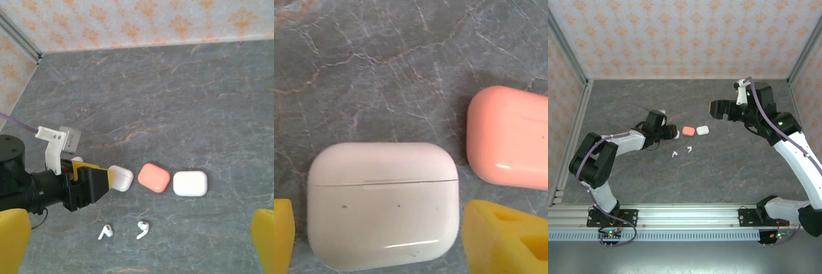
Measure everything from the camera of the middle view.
Width of the white case located at x=382, y=204 please.
5.8 cm
I want to know how far the salmon-pink case located at x=523, y=137 is from the camera.
14.2 cm
The salmon-pink case located at x=523, y=137 to the white case located at x=382, y=204, how far?
7.2 cm
Tell me the distance between the camera and the white case located at x=382, y=204.
11.3 cm
